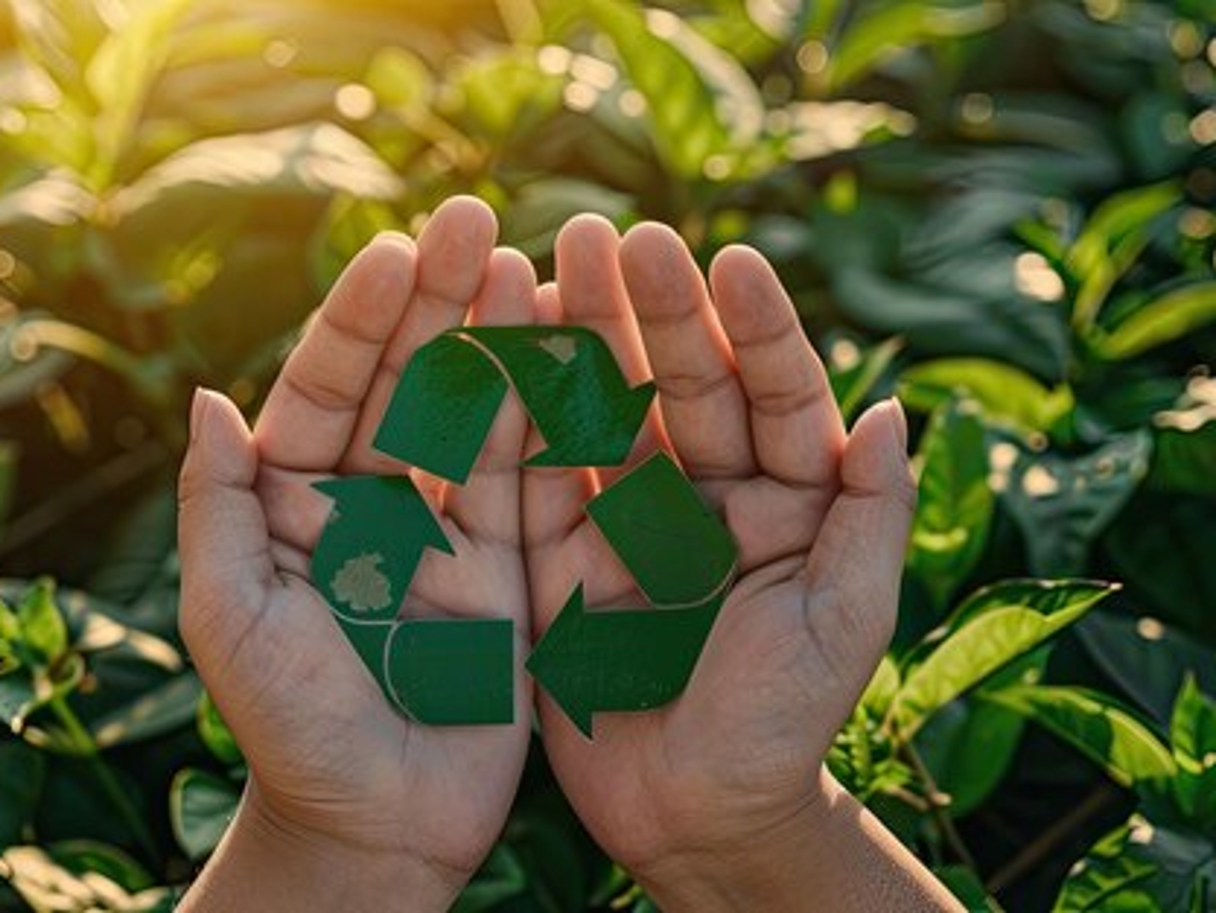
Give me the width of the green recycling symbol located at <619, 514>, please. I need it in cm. 11.9 centimetres wide.
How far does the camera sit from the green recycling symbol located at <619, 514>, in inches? I'd estimate 40.4 inches.
